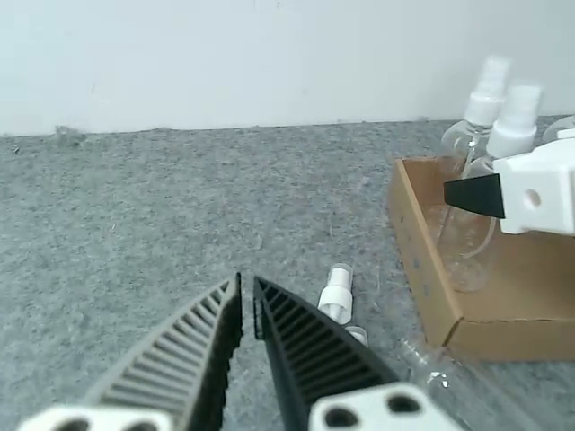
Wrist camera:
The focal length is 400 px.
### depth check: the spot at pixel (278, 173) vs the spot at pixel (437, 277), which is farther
spot at pixel (278, 173)

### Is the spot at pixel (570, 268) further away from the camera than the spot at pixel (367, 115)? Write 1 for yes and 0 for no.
0

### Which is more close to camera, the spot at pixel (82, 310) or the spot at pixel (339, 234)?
spot at pixel (82, 310)

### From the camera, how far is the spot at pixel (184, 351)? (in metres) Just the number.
0.092

